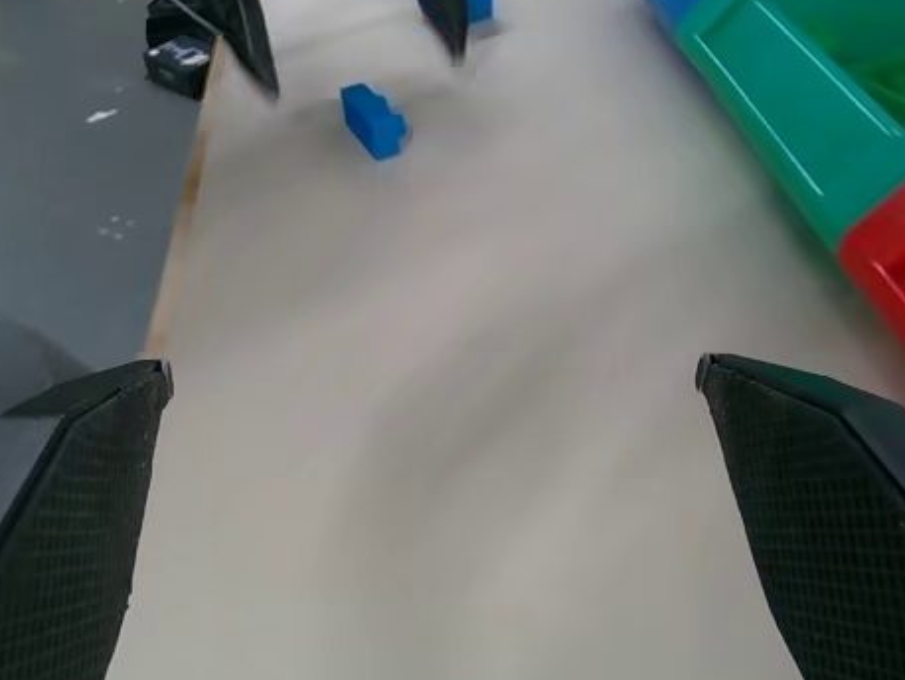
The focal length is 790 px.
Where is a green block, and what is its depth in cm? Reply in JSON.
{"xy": [854, 84], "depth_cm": 20.0}
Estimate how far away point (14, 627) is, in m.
0.060
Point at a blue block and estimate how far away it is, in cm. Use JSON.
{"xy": [376, 123], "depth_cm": 27.2}
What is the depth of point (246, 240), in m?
0.256
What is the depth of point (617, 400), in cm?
19.2
